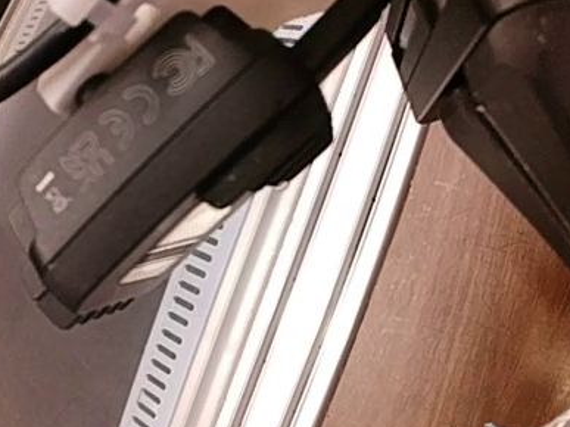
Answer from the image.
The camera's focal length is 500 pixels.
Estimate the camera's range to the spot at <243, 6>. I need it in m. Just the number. 0.070
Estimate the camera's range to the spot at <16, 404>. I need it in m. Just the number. 0.369
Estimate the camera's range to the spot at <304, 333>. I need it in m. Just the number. 0.274
